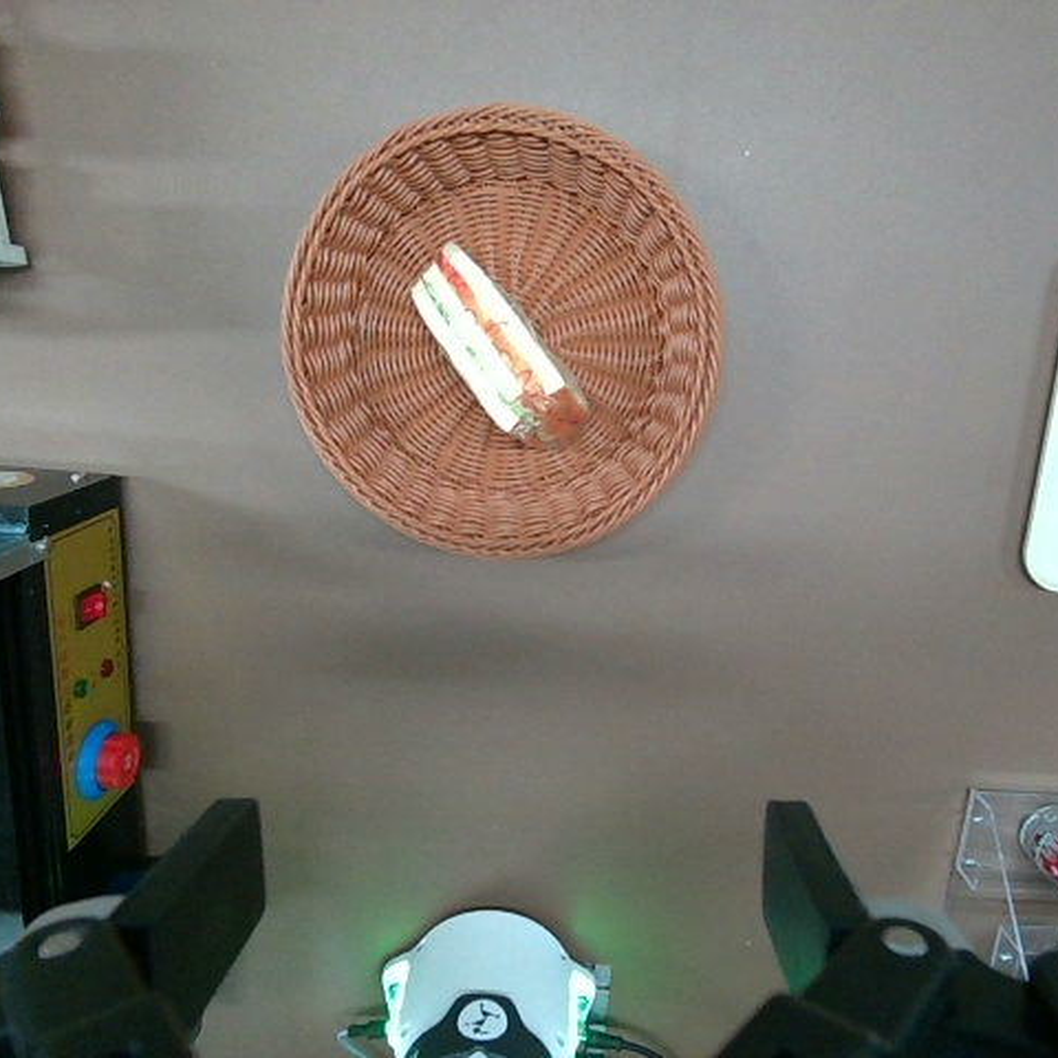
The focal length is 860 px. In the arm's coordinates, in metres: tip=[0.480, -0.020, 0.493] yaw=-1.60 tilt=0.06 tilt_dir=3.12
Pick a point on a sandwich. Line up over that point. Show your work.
Sandwich: at (499, 344)
Spot straight below the gripper: (562, 463)
Offset right in the image: about -0.037 m
Offset up in the image: about 0.086 m
Image right, in the arm's axes = (cos(yaw), sin(yaw)) = (cos(-1.60), sin(-1.60)) = (-0.029, -1.000)
Image up, in the arm's axes = (-sin(yaw), cos(yaw)) = (1.000, -0.029)
Move = offset right * image right + offset up * image up = -0.037 * (-0.029, -1.000) + 0.086 * (1.000, -0.029) = (0.087, 0.035) m
Target = tip + move = (0.480, -0.020) + (0.087, 0.035) = (0.567, 0.015) m
Distance to move = sqrt(0.087^2 + 0.035^2) = 0.094 m
Lined up before the move (within 0.02 m)? 0.094 >= 0.02, so no
